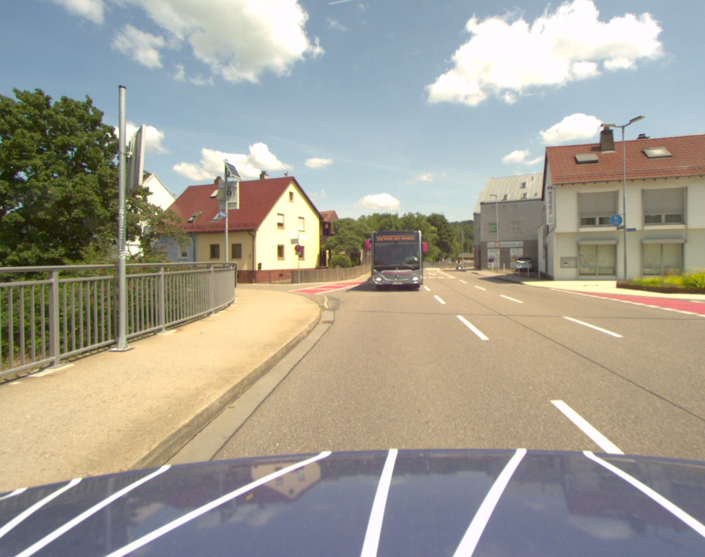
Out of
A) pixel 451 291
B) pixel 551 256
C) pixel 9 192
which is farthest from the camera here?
pixel 551 256

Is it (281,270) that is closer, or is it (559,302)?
(559,302)

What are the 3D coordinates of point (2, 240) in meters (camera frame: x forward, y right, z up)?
(20.80, -17.14, 1.93)

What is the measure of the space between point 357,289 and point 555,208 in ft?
44.3

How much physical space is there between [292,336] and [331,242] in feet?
97.8

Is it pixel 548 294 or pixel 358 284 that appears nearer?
pixel 548 294

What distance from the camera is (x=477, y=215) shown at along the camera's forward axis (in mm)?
56506

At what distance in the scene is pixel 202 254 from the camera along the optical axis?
3363cm

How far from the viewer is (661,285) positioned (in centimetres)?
1434

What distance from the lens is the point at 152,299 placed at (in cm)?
732

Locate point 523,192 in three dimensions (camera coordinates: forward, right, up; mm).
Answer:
(43786, 20931, 10412)

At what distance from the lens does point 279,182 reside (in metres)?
34.7

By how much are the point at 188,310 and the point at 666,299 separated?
15.5 m

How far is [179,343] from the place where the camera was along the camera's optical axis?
740 cm

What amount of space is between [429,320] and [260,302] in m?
6.59

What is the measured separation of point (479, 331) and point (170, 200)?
1615 inches

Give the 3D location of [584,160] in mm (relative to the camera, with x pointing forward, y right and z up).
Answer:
(22761, 15070, 7667)

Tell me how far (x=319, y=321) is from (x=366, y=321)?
1.22 metres

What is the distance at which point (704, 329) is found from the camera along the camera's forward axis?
7427 millimetres

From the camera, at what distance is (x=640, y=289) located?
50.2 ft

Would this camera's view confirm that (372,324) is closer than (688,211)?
Yes

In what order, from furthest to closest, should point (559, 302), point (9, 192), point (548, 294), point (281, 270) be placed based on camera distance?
point (281, 270)
point (9, 192)
point (548, 294)
point (559, 302)

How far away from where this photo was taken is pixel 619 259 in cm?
2103
